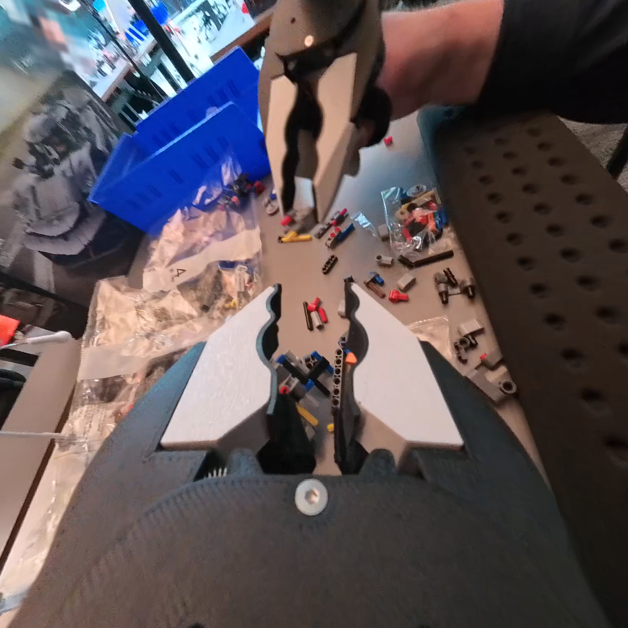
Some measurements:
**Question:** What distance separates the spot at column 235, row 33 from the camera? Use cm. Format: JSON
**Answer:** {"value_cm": 120.4}

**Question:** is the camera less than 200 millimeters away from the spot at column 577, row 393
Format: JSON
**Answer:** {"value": true}

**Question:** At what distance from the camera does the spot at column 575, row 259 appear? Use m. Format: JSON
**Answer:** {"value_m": 0.166}

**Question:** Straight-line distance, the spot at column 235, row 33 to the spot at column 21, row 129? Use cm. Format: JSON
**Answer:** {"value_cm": 132.2}

